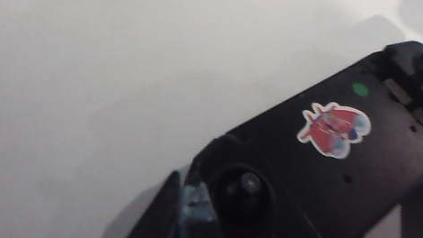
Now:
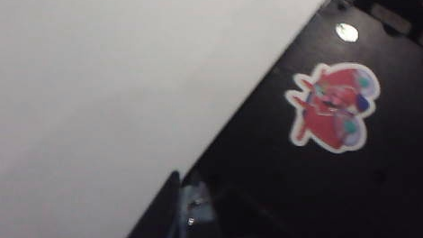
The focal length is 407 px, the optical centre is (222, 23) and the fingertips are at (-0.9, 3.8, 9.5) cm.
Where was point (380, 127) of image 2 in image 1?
[359, 152]
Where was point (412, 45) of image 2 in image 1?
[406, 112]
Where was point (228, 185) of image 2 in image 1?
[252, 139]
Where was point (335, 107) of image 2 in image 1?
[333, 130]
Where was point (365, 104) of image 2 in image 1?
[355, 136]
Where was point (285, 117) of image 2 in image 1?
[298, 123]
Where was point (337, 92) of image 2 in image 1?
[338, 122]
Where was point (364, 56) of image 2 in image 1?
[367, 107]
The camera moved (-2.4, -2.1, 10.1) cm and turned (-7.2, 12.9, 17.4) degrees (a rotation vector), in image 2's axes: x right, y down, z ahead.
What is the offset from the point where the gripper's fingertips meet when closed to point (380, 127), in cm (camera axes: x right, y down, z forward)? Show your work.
In image 1: (359, 152)
Lens distortion: small
With the camera's turn undone = (359, 152) rotated by (7.2, -12.9, -17.4) degrees = (284, 63)
Disparity in x = 284 - 380 = -96 px
Pixels from centre = 284 - 222 = 62 px
Depth = (focal length × move right - pixels from centre × move ahead) / disparity = (407 × (-2.4) - 62 × 10.1) / (-96) = (-976.8 - 626.2) / (-96) = -1603 / (-96) = 16.7 cm
Right of the camera = (x - centre x) × depth / focal length = (380 - 222) × 16.7 / 407 = 6.5 cm
Down from the camera = (y - centre y) × depth / focal length = (127 - 23) × 16.7 / 407 = 4.3 cm
From the fingertips = (right, down, depth) - fingertips = (6.5, 4.3, 16.7) - (-0.9, 3.8, 9.5) = (7.4, 0.5, 7.2) cm
Would closing now pinch that exact spot? no
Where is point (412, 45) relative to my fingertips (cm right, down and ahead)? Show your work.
In image 1: (406, 112)
Lens distortion: small
With the camera's turn undone = (406, 112) rotated by (7.2, -12.9, -17.4) degrees = (313, 15)
Disparity in x = 313 - 412 = -99 px
Pixels from centre = 313 - 222 = 91 px
Depth = (focal length × move right - pixels from centre × move ahead) / disparity = (407 × (-2.4) - 91 × 10.1) / (-99) = (-976.8 - 919.1) / (-99) = -1895.9 / (-99) = 19.2 cm
Right of the camera = (x - centre x) × depth / focal length = (412 - 222) × 19.2 / 407 = 9.0 cm
Down from the camera = (y - centre y) × depth / focal length = (45 - 23) × 19.2 / 407 = 1.0 cm
From the fingertips = (right, down, depth) - fingertips = (9.0, 1.0, 19.2) - (-0.9, 3.8, 9.5) = (9.9, -2.8, 9.7) cm
Would closing now pinch that exact spot? no
